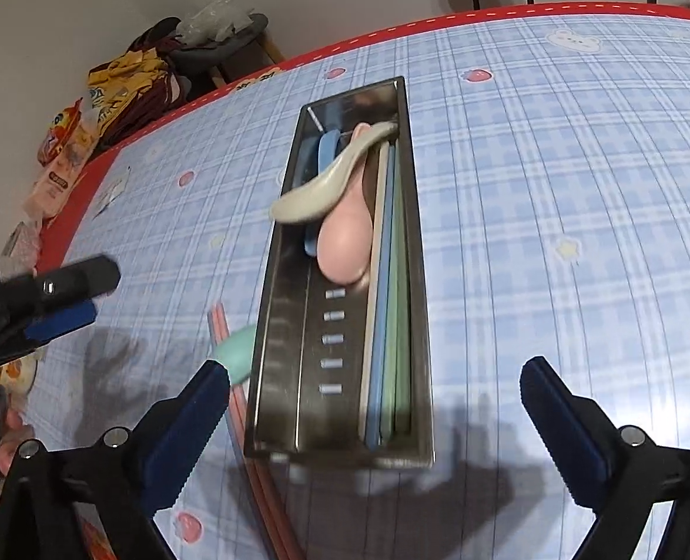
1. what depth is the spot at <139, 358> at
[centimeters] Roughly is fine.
29 cm.
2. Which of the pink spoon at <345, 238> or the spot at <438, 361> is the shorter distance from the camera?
The spot at <438, 361>.
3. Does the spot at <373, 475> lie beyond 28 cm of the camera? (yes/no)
No.
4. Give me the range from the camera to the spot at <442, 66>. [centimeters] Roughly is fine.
32 cm.
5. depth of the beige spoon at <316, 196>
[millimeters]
233 mm.
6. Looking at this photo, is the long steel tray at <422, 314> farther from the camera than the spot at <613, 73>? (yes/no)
No.
